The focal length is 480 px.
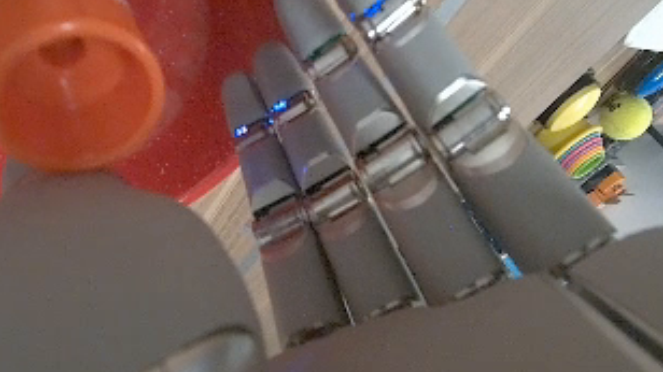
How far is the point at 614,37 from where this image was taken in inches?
18.37

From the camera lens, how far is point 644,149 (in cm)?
199.2

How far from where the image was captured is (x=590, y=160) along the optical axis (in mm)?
715

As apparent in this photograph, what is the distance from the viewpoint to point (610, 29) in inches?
17.56

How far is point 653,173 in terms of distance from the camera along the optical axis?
199.8 cm

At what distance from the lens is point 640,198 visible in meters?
2.034

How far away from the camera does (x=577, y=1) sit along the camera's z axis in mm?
373
